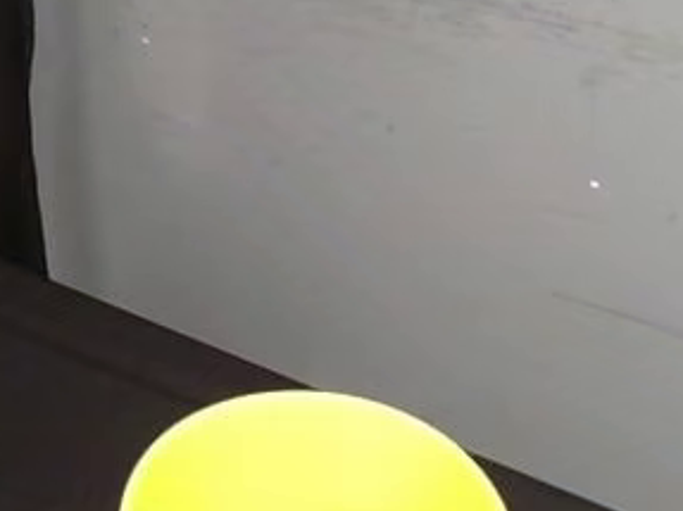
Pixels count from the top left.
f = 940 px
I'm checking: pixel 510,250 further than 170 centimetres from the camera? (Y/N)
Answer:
N
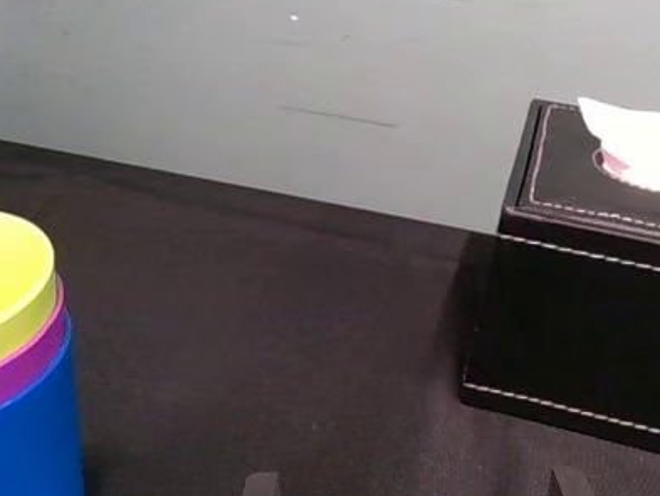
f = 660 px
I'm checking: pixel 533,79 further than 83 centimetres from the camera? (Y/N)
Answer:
N
